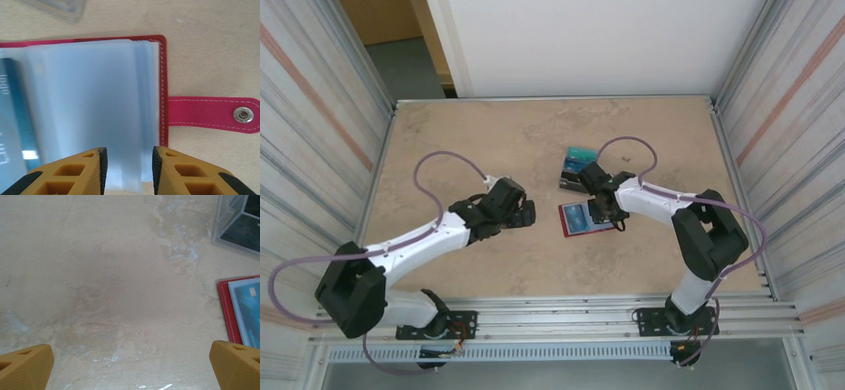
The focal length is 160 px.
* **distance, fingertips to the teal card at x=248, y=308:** 7.3 inches
